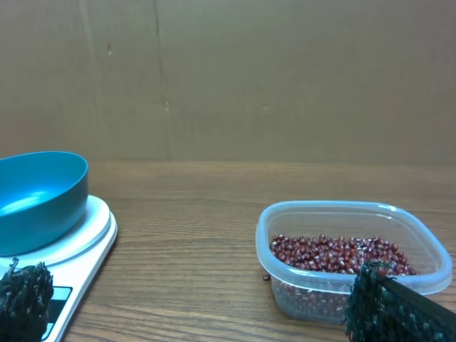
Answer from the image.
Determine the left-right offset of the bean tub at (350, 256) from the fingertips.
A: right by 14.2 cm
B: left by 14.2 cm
A
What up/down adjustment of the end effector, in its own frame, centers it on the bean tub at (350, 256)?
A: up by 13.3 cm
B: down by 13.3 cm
B
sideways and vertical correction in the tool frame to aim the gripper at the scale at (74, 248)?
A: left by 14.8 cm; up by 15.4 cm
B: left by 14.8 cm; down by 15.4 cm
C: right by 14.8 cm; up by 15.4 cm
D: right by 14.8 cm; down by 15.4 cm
B
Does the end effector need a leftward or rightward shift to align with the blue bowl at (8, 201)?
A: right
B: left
B
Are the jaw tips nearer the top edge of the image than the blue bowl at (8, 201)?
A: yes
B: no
B
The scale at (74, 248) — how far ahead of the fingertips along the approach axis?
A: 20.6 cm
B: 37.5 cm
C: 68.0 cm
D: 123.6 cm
A
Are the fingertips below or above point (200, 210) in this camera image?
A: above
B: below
B
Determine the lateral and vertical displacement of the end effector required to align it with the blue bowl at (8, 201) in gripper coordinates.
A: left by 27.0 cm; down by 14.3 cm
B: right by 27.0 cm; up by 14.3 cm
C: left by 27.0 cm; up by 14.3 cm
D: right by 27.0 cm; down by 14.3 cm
A
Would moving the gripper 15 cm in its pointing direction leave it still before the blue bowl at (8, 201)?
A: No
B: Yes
B
